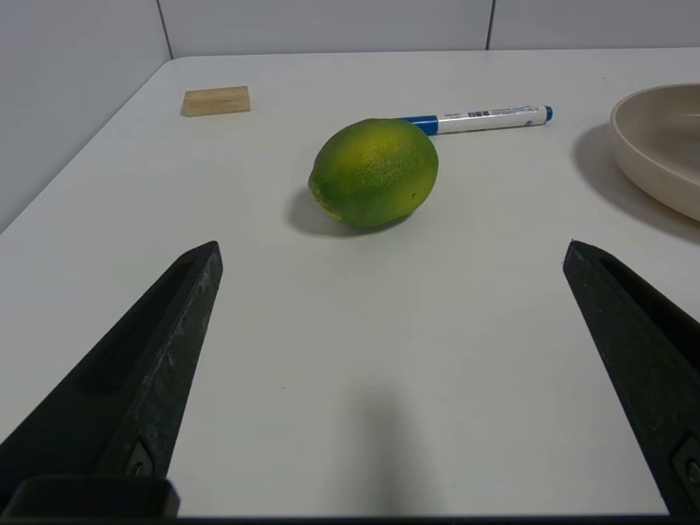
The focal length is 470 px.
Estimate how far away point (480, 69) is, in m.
0.54
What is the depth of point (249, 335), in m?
0.26
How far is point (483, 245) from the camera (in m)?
0.31
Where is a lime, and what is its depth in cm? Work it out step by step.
Location: (374, 173)
Opposite edges: (331, 216), (419, 127)
Size in the image = √((419 - 331)² + (216 - 127)²) = 125 px
True size ≈ 8.1 cm
Distance = focal length × true size / size in the image = 470 × 8.1 / 125 = 30.5 cm
